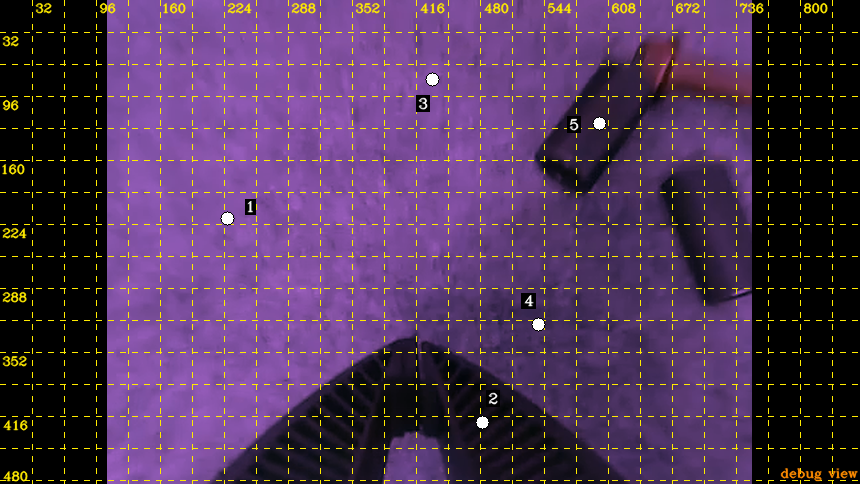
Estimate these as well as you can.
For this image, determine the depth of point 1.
Depth: 0.174 m.
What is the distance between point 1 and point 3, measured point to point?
About 0.072 m.
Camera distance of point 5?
Roughly 0.156 m from the viewpoint.
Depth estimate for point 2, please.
The camera is 0.102 m from point 2.
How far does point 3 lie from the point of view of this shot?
About 0.181 m.
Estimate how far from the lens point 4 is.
Close to 0.159 m.
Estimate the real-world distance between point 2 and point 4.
About 0.062 m, straight-line.
